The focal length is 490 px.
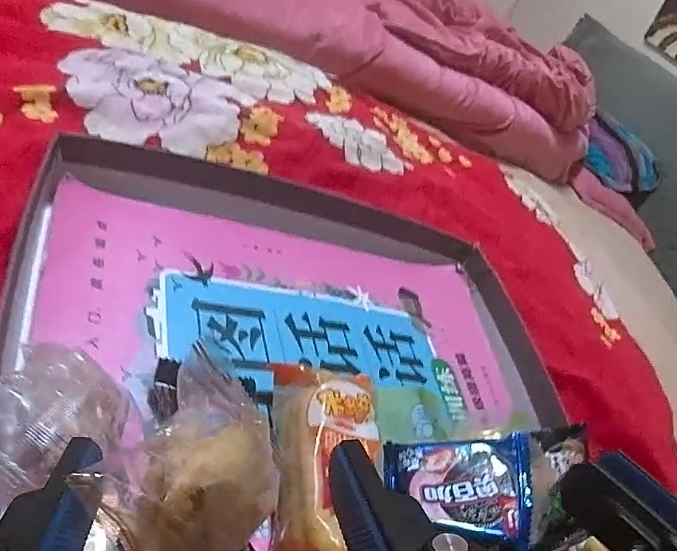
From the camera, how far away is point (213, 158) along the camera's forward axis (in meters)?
0.333

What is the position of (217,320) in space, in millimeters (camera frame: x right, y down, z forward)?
(-56, 21, 224)

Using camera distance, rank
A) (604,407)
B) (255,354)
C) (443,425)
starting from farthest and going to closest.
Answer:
(604,407)
(443,425)
(255,354)

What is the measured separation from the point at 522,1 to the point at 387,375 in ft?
10.083

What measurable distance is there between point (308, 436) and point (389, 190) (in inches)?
10.47

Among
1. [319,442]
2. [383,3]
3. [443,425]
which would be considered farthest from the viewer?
[383,3]

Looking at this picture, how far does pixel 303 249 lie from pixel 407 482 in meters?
0.155

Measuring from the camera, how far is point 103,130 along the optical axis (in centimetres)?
29.1

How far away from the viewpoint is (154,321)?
0.668 ft

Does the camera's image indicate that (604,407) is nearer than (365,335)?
No

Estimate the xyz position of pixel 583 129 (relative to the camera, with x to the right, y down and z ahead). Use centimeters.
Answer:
(77.6, -45.1, 134.3)

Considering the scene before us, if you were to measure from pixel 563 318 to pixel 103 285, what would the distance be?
0.391m

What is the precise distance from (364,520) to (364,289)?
21.5 cm

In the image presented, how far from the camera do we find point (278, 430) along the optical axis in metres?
0.178

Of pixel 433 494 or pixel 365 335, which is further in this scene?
pixel 365 335

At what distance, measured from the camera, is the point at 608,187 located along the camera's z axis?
1365 mm

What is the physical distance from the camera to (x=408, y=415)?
0.247 m

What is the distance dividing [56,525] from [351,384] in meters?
0.141

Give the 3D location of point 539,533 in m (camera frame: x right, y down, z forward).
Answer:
(0.103, 0.117, 0.199)

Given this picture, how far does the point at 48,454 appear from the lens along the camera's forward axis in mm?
105

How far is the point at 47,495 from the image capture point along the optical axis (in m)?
0.075

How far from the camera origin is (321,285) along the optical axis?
282 millimetres

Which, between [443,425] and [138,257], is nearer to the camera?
[138,257]
